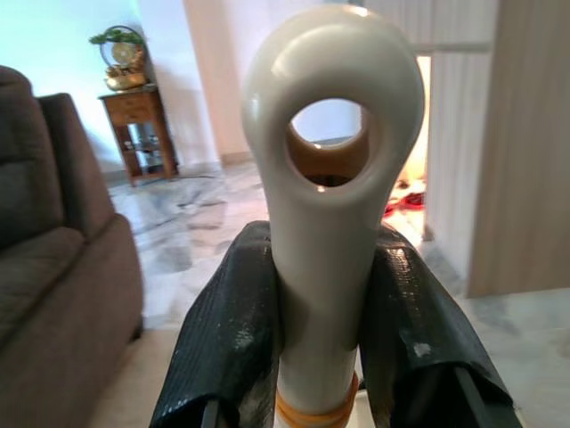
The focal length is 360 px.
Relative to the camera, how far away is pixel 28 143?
838 millimetres

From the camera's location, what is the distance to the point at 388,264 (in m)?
0.072

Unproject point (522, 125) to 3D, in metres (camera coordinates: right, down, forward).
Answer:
(0.616, -0.227, 0.942)

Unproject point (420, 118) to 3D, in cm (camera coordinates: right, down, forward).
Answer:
(2.7, -1.9, 7.2)

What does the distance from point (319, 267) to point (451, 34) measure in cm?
124.8

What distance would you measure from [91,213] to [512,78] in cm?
113.3

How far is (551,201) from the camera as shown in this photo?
1049mm

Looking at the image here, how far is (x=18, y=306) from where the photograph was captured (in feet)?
2.538

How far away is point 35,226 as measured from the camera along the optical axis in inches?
33.63

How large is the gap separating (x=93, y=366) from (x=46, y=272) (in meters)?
0.265

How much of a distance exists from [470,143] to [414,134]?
1115 mm

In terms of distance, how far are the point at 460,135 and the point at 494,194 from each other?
0.208 meters

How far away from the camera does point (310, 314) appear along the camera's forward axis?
0.236ft

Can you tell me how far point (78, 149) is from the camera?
95.6cm

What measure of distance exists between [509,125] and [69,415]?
1.293 meters

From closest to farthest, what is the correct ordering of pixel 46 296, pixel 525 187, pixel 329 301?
pixel 329 301 < pixel 46 296 < pixel 525 187

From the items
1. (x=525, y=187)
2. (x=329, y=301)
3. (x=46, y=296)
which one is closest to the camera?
(x=329, y=301)

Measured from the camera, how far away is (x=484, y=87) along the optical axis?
941 mm

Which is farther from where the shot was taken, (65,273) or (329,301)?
(65,273)

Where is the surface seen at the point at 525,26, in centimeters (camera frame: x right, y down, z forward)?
(56.0, -43.6, 84.7)

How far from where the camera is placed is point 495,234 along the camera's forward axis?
1096mm

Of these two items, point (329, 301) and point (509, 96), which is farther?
point (509, 96)

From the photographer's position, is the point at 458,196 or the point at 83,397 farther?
the point at 458,196
